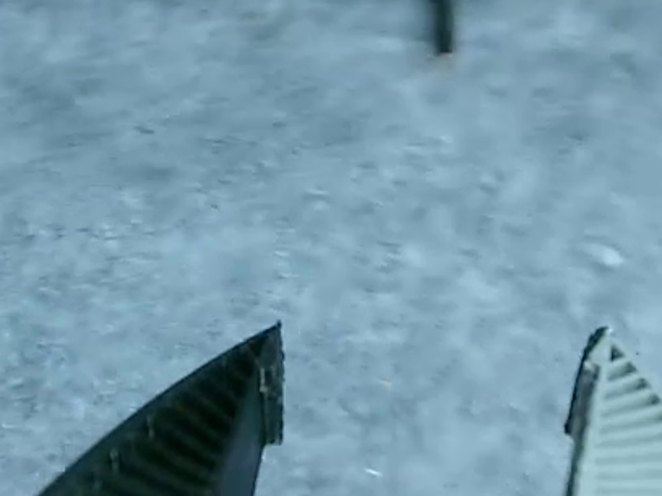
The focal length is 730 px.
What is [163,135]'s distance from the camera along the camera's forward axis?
15.2 centimetres

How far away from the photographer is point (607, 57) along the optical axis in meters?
0.140

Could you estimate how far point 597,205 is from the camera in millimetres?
149

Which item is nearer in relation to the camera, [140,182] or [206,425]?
[206,425]

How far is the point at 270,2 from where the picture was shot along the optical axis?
142 millimetres

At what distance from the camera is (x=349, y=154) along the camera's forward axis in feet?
0.493

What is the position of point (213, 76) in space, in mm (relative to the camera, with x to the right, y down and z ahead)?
(-24, -35, 147)

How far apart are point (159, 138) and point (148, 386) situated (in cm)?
5.9

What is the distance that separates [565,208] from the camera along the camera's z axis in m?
0.150

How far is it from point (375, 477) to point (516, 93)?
0.095 meters

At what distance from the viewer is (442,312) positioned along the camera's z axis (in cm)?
16.0

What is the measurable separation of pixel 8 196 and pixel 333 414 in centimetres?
8.7

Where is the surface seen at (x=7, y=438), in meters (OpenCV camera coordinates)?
(-0.080, 0.047, 0.181)

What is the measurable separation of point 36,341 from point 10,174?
40 millimetres

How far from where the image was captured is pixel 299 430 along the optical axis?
0.568 feet

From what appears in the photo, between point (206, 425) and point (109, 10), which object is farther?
point (109, 10)

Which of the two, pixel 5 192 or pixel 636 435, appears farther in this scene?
pixel 5 192

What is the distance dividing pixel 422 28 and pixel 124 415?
11.2cm

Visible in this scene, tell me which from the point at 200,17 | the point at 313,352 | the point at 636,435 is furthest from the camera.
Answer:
the point at 313,352

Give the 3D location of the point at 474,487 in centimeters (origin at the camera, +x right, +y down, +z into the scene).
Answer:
(3.4, 5.6, 17.4)

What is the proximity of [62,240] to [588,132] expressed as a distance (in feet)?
0.372

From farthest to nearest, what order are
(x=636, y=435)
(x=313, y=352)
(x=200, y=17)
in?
(x=313, y=352)
(x=200, y=17)
(x=636, y=435)

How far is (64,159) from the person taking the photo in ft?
0.511
